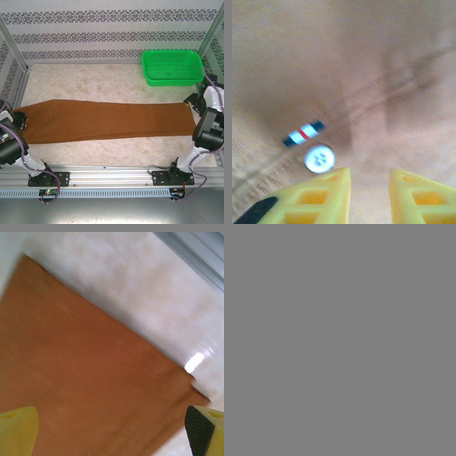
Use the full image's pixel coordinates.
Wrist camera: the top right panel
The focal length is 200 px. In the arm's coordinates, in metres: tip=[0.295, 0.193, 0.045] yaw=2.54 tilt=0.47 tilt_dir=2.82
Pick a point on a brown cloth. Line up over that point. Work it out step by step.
Brown cloth: at (412, 60)
Spot straight below the gripper: (346, 145)
Gap right in the image: about 0.047 m
Gap up in the image: about 0.050 m
Image right, in the arm's axes = (cos(yaw), sin(yaw)) = (cos(2.54), sin(2.54)) = (-0.824, 0.566)
Image up, in the arm's axes = (-sin(yaw), cos(yaw)) = (-0.566, -0.824)
Move = gap right * image right + gap up * image up = 0.047 * (-0.824, 0.566) + 0.050 * (-0.566, -0.824) = (-0.067, -0.015) m
Goal = tip + move = (0.295, 0.193) + (-0.067, -0.015) = (0.228, 0.178) m
Length of the move = sqrt((-0.067)^2 + (-0.015)^2) = 0.069 m
Lined up to begin with (within 0.02 m)? 0.069 >= 0.02, so no
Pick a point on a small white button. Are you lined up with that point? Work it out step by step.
Small white button: at (319, 159)
Spot straight below the gripper: (346, 145)
Gap right in the image: about -0.018 m
Gap up in the image: about -0.004 m
Image right, in the arm's axes = (cos(yaw), sin(yaw)) = (cos(2.54), sin(2.54)) = (-0.824, 0.566)
Image up, in the arm's axes = (-sin(yaw), cos(yaw)) = (-0.566, -0.824)
Move = gap right * image right + gap up * image up = -0.018 * (-0.824, 0.566) + (-0.004) * (-0.566, -0.824) = (0.017, -0.007) m
Goal = tip + move = (0.295, 0.193) + (0.017, -0.007) = (0.312, 0.186) m
Length of the move = sqrt(0.017^2 + (-0.007)^2) = 0.018 m
Lined up (within 0.02 m)? 0.018 < 0.02, so yes
